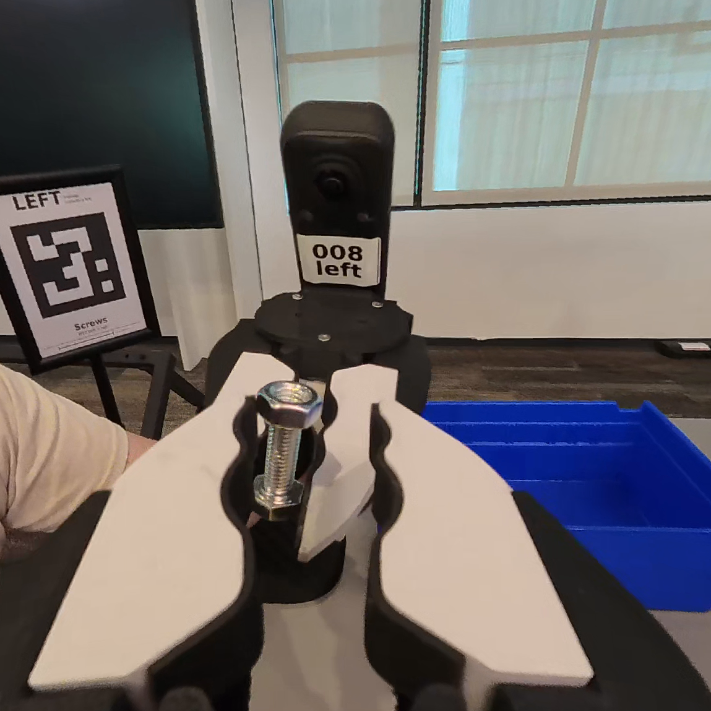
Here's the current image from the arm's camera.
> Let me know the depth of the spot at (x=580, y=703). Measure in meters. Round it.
0.06 meters
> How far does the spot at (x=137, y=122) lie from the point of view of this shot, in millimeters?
1347 millimeters
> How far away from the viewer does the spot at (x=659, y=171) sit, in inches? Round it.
106 inches
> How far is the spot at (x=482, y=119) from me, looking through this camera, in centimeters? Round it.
270 centimeters
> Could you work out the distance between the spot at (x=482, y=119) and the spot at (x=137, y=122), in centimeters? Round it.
186 centimeters
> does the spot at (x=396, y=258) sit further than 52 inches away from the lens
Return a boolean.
true
